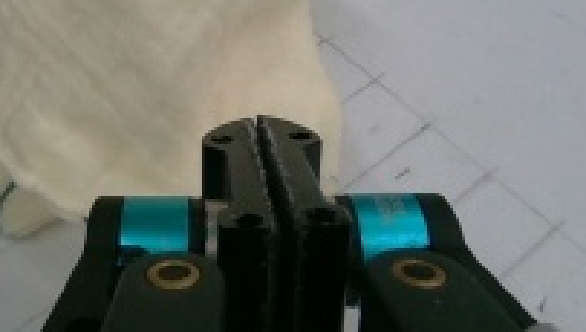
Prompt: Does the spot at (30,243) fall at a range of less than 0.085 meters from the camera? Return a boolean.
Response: False

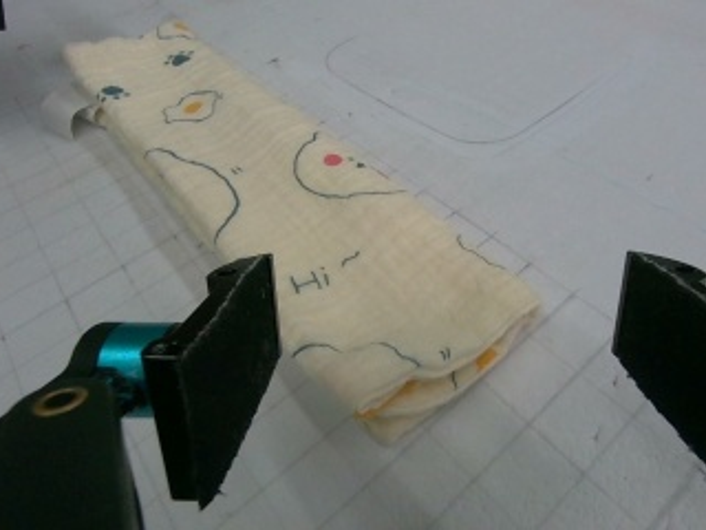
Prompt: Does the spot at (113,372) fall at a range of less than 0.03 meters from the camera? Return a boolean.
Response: False

